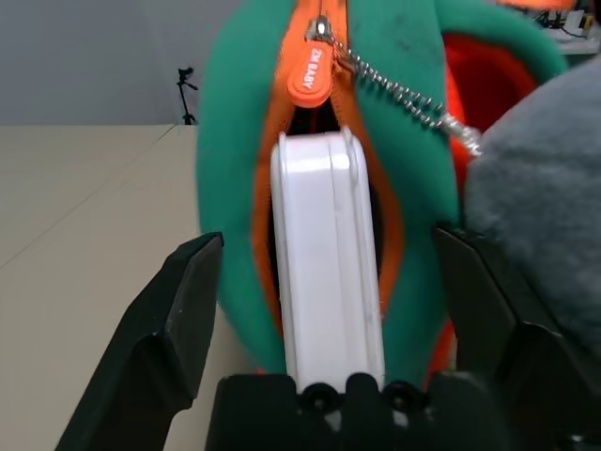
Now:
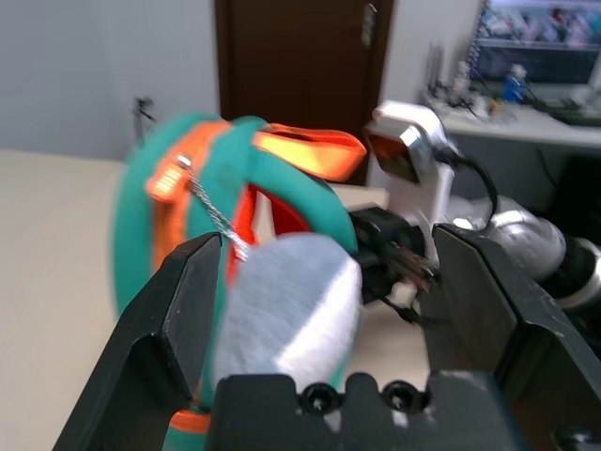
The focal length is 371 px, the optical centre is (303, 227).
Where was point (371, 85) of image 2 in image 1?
hidden
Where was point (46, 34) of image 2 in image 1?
[85, 8]
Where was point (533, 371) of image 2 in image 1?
on the gripper
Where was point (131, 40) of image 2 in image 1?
[167, 6]
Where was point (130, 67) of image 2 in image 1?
[169, 35]
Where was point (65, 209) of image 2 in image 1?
[128, 172]
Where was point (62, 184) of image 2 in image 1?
[121, 148]
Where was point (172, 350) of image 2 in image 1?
on the gripper
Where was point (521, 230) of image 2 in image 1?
out of view
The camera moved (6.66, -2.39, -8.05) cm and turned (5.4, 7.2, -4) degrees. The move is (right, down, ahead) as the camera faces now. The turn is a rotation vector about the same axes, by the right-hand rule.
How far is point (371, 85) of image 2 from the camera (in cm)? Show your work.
Same point in image 1: hidden, so can't triangulate
Depth by eye ≈ 235.9 cm
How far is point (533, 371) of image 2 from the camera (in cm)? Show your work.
Same point in image 1: it moves with the camera, so can't triangulate
Depth by eye ≈ 7.8 cm
